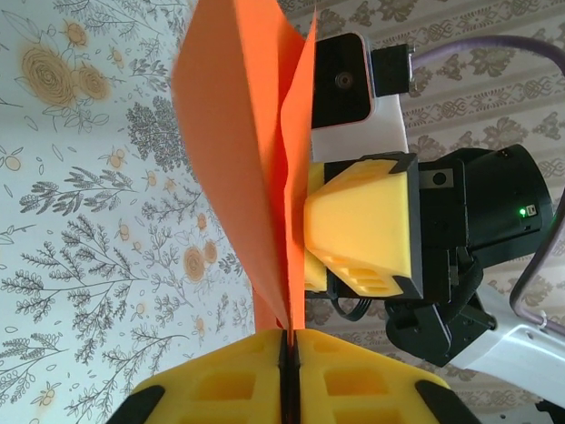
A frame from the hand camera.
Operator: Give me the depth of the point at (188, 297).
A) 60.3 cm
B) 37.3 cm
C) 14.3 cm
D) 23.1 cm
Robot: B
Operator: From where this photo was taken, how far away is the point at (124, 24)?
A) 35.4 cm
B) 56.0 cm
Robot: A
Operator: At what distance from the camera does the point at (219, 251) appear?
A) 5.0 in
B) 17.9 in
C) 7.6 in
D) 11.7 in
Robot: B
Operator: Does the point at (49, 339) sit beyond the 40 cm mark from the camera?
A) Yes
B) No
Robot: B
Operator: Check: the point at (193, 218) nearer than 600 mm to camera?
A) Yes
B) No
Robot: A
